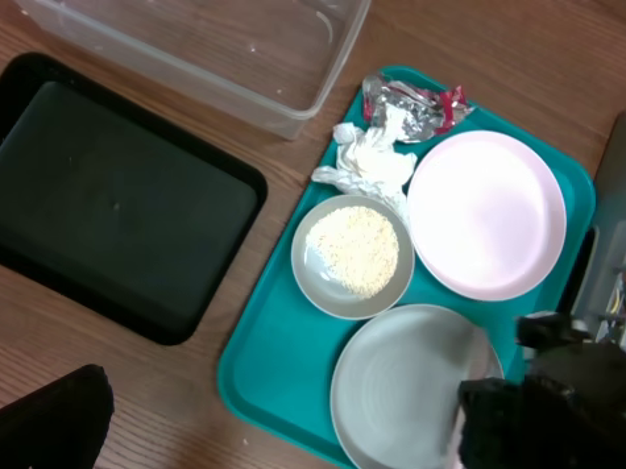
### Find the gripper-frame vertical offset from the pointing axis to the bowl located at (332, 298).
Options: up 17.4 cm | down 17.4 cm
down 17.4 cm

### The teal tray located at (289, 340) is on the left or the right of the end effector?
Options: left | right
left

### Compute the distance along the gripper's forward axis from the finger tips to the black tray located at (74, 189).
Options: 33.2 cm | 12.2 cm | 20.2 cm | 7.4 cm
33.2 cm

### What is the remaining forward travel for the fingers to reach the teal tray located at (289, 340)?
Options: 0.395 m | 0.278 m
0.278 m

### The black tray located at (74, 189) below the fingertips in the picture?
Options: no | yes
no

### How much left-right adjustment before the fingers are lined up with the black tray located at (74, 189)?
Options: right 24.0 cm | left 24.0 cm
left 24.0 cm

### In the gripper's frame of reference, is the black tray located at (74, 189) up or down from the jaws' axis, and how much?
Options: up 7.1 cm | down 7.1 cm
down 7.1 cm

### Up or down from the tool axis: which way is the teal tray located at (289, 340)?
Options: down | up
down

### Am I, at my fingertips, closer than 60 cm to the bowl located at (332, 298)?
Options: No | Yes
Yes

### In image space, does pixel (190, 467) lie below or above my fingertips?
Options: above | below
below

